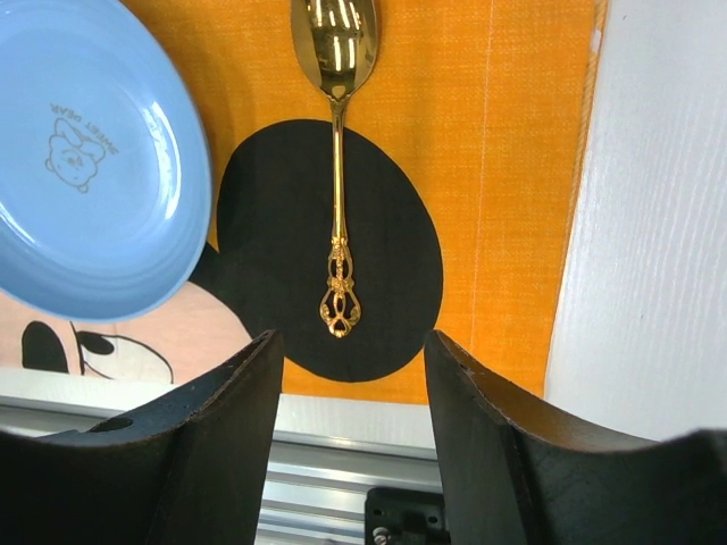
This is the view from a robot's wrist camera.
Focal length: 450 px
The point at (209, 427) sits 7.6 cm from the camera.
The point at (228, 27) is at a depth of 22.9 cm.
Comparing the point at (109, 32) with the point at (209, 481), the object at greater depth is the point at (109, 32).
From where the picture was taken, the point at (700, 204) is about 22.6 cm away.
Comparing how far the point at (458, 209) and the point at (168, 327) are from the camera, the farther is the point at (168, 327).
